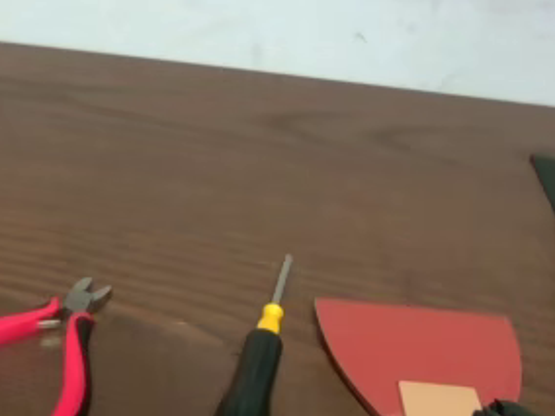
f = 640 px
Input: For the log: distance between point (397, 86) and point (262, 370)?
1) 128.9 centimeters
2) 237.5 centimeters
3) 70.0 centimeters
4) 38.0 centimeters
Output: 4
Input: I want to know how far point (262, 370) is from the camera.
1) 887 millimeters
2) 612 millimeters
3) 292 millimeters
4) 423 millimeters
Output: 3
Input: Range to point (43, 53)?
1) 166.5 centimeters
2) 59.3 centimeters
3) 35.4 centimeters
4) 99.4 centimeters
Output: 2
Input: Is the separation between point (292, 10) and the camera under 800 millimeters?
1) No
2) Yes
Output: 2
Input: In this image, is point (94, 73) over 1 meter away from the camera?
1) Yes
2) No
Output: 2
